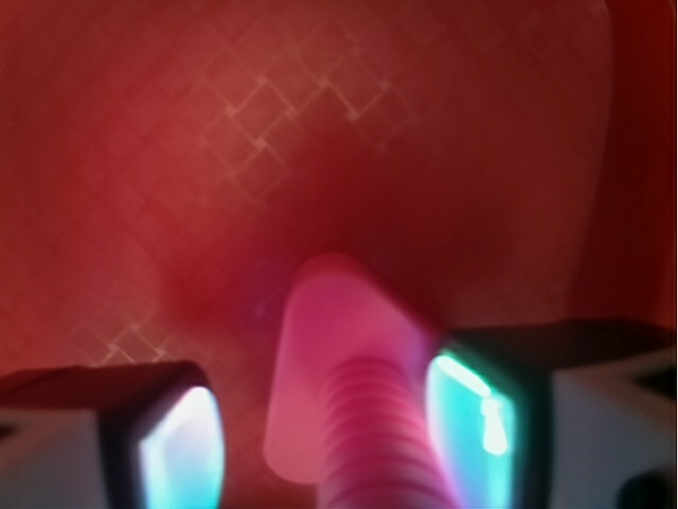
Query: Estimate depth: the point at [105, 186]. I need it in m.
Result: 0.07 m
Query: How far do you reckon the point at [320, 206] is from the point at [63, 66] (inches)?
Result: 2 in
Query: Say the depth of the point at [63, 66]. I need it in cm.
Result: 6 cm
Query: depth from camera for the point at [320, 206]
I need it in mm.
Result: 67 mm
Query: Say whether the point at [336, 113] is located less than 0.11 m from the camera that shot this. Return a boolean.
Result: true
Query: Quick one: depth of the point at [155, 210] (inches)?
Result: 3 in
